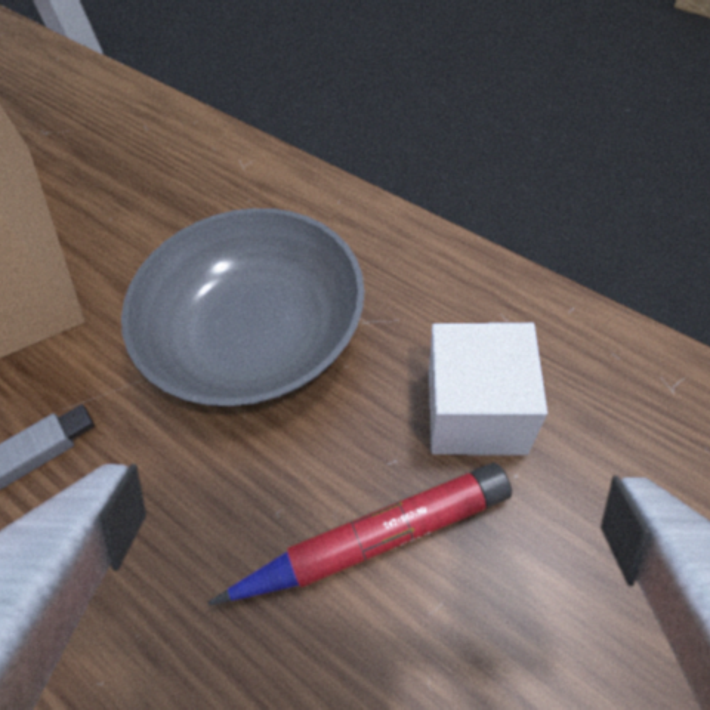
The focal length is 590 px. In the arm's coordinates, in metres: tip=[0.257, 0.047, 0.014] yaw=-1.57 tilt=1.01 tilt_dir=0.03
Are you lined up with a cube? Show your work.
Cube: at (485, 389)
Spot straight below the gripper: (383, 586)
Gap right in the image: about 0.040 m
Gap up in the image: about 0.065 m
Image right, in the arm's axes = (cos(yaw), sin(yaw)) = (cos(-1.57), sin(-1.57)) = (0.001, -1.000)
Image up, in the arm's axes = (-sin(yaw), cos(yaw)) = (1.000, 0.001)
Move = gap right * image right + gap up * image up = 0.040 * (0.001, -1.000) + 0.065 * (1.000, 0.001) = (0.065, -0.040) m
Target = tip + move = (0.257, 0.047) + (0.065, -0.040) = (0.322, 0.007) m
Distance to move = sqrt(0.065^2 + (-0.040)^2) = 0.076 m
Lined up (within 0.02 m)? 0.076 >= 0.02, so no
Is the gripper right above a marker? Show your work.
Marker: at (376, 533)
Spot straight below the gripper: (383, 586)
Gap right in the image: about -0.003 m
Gap up in the image: about 0.016 m
Image right, in the arm's axes = (cos(yaw), sin(yaw)) = (cos(-1.57), sin(-1.57)) = (0.001, -1.000)
Image up, in the arm's axes = (-sin(yaw), cos(yaw)) = (1.000, 0.001)
Move = gap right * image right + gap up * image up = -0.003 * (0.001, -1.000) + 0.016 * (1.000, 0.001) = (0.016, 0.003) m
Target = tip + move = (0.257, 0.047) + (0.016, 0.003) = (0.273, 0.050) m
Distance to move = sqrt(0.016^2 + 0.003^2) = 0.016 m
Lined up (within 0.02 m)? 0.016 < 0.02, so yes
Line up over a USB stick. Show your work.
USB stick: at (30, 448)
Spot straight below the gripper: (383, 586)
Gap right in the image: about -0.156 m
Gap up in the image: about 0.052 m
Image right, in the arm's axes = (cos(yaw), sin(yaw)) = (cos(-1.57), sin(-1.57)) = (0.001, -1.000)
Image up, in the arm's axes = (-sin(yaw), cos(yaw)) = (1.000, 0.001)
Move = gap right * image right + gap up * image up = -0.156 * (0.001, -1.000) + 0.052 * (1.000, 0.001) = (0.052, 0.156) m
Target = tip + move = (0.257, 0.047) + (0.052, 0.156) = (0.309, 0.203) m
Distance to move = sqrt(0.052^2 + 0.156^2) = 0.164 m
Lined up to begin with (within 0.02 m)? 0.164 >= 0.02, so no
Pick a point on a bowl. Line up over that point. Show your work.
Bowl: at (243, 306)
Spot straight below the gripper: (383, 586)
Gap right in the image: about -0.073 m
Gap up in the image: about 0.133 m
Image right, in the arm's axes = (cos(yaw), sin(yaw)) = (cos(-1.57), sin(-1.57)) = (0.001, -1.000)
Image up, in the arm's axes = (-sin(yaw), cos(yaw)) = (1.000, 0.001)
Move = gap right * image right + gap up * image up = -0.073 * (0.001, -1.000) + 0.133 * (1.000, 0.001) = (0.133, 0.073) m
Target = tip + move = (0.257, 0.047) + (0.133, 0.073) = (0.390, 0.120) m
Distance to move = sqrt(0.133^2 + 0.073^2) = 0.152 m
Lined up to begin with (within 0.02 m)? 0.152 >= 0.02, so no
